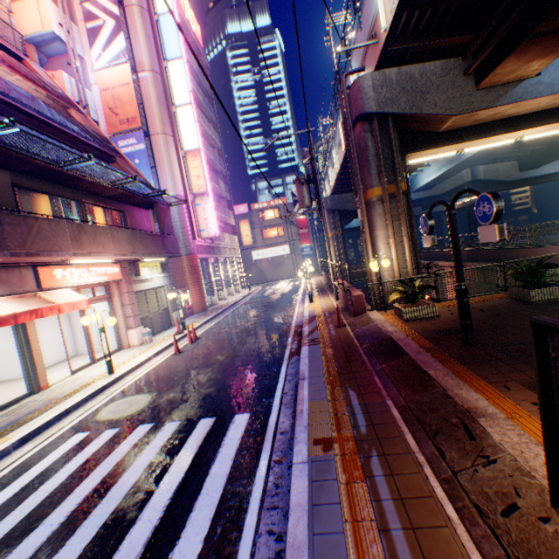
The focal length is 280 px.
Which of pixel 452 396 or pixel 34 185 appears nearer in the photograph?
pixel 452 396

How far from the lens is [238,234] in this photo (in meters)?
35.8

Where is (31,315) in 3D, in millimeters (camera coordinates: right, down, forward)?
(-7108, 1041, 8023)

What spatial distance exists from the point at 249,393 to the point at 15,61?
65.0 ft

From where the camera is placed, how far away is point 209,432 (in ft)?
17.9

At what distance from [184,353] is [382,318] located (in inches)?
310

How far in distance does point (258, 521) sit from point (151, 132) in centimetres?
2381

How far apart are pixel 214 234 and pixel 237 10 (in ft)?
260

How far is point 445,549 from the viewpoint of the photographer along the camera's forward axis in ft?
8.34

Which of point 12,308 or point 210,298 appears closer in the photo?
point 12,308

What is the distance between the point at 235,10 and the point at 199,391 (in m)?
94.0

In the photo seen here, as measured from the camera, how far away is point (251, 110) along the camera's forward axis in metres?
71.3

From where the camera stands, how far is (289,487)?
149 inches

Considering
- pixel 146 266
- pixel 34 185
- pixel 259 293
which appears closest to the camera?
pixel 34 185

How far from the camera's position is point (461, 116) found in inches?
414

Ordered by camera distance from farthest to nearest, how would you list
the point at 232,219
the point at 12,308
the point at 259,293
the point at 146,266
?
1. the point at 232,219
2. the point at 259,293
3. the point at 146,266
4. the point at 12,308

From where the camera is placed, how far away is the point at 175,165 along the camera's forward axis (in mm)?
21094

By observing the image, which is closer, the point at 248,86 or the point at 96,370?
the point at 96,370

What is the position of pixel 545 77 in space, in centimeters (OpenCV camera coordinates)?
(954, -725, 1002)

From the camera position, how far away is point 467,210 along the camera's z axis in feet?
186

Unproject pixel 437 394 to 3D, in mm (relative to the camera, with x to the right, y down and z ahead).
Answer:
(2637, 1921, 4676)

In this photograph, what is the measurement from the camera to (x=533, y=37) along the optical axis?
26.2 ft

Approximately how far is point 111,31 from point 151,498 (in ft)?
89.4
